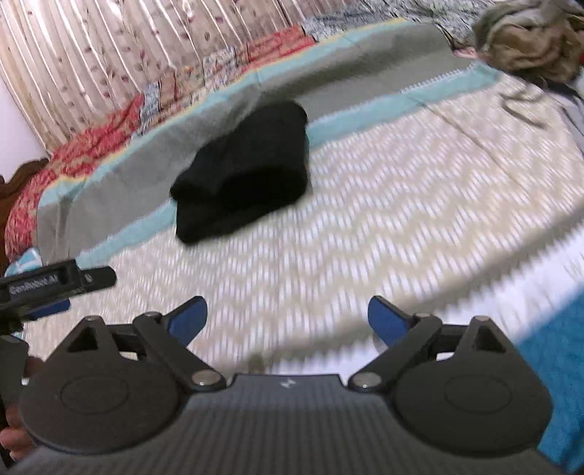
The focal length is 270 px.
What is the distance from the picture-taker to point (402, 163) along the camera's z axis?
0.991ft

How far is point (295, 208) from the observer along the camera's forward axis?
34.0 cm

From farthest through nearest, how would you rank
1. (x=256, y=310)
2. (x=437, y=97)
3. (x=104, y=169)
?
(x=104, y=169) → (x=437, y=97) → (x=256, y=310)

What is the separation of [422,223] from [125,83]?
1268 mm

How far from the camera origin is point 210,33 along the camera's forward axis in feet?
2.83

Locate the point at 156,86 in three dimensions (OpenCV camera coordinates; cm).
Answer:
(-47.5, -53.3, 78.3)

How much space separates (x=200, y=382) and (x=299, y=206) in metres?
0.29

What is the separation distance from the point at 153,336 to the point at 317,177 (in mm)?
314

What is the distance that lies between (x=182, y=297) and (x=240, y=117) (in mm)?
342

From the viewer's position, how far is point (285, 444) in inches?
1.54

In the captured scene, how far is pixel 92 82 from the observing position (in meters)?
0.85

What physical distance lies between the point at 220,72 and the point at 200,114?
14.49 inches

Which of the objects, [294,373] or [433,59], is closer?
[294,373]

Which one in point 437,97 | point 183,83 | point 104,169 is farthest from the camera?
point 183,83

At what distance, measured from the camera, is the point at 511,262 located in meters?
0.17

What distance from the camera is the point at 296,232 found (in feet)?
1.02

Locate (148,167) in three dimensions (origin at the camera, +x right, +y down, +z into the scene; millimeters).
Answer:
(-312, -152, 533)

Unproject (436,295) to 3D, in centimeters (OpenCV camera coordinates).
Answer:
(11.2, 4.5, 18.5)

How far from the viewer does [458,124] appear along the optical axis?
30.2 centimetres

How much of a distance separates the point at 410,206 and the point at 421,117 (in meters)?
0.19

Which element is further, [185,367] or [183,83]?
[183,83]

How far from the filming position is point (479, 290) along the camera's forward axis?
0.17 meters

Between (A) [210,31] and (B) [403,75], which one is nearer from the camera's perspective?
(B) [403,75]
